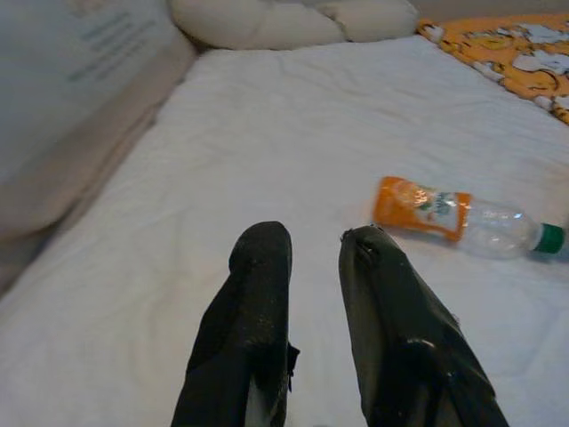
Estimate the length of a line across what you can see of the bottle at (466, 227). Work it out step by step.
Actual span ≈ 5.6 cm
Edges: (460, 248), (475, 198)
Apparent span = √((475 - 460)² + (248 - 198)²) = 52 px
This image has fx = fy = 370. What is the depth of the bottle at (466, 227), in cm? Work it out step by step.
Distance = focal length · actual span / apparent span = 370 · 5.6 / 52 = 39.8 cm
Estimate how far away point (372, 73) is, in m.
0.855
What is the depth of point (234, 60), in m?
0.987
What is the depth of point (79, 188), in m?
0.501
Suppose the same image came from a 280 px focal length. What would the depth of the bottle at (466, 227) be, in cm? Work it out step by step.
Distance = focal length · actual span / apparent span = 280 · 5.6 / 52 = 30.2 cm
